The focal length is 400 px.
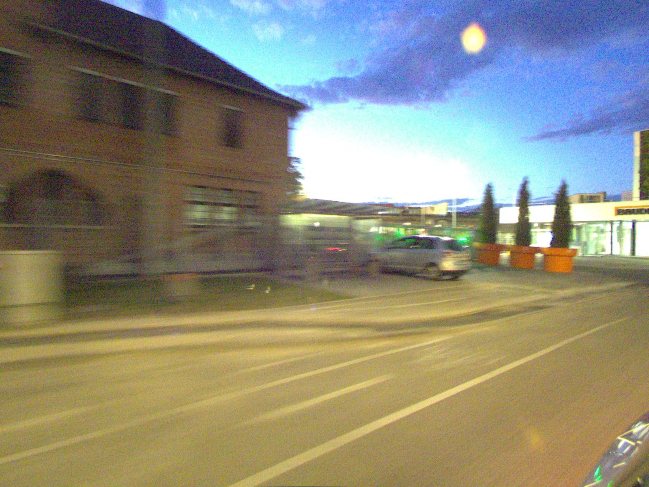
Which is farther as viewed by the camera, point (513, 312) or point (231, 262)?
point (231, 262)

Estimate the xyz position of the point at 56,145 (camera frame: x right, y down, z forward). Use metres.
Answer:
(-7.69, -2.71, 11.22)

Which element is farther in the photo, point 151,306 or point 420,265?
point 420,265

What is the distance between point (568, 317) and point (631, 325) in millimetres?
1015

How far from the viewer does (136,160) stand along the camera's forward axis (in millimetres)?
12766

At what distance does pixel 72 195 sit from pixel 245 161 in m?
6.14

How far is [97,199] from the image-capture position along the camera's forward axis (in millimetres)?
12181

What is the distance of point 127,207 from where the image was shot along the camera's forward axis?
12.6m

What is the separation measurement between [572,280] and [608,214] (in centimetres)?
2727

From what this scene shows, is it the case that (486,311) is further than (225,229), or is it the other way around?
(225,229)

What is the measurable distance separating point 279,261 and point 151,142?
5386 mm

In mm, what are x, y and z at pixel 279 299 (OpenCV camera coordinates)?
(-1046, 1230, 9212)

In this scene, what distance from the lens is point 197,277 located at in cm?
1234

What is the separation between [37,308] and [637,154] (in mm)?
66163

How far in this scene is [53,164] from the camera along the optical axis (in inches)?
441

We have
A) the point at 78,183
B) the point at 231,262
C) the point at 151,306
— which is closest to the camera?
the point at 151,306

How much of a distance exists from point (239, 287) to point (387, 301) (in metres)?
3.87

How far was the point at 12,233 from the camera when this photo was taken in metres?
10.7

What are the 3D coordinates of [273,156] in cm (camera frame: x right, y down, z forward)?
(-214, -346, 1653)

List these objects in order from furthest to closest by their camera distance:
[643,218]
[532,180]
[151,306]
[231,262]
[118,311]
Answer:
[643,218] → [532,180] → [231,262] → [151,306] → [118,311]

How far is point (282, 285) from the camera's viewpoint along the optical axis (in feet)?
37.8

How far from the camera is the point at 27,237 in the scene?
10928mm

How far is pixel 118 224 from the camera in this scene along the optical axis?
40.8 feet
